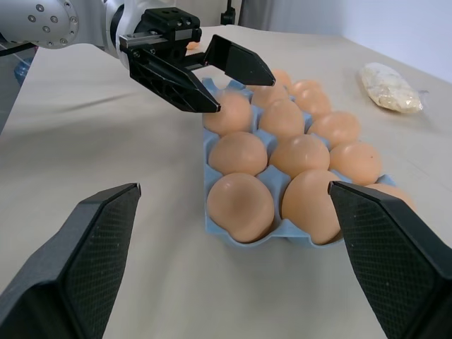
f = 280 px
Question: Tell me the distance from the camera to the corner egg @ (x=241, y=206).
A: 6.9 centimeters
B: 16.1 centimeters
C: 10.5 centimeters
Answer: B: 16.1 centimeters

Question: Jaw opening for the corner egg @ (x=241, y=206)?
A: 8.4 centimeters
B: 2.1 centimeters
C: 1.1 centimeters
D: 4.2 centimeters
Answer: D: 4.2 centimeters

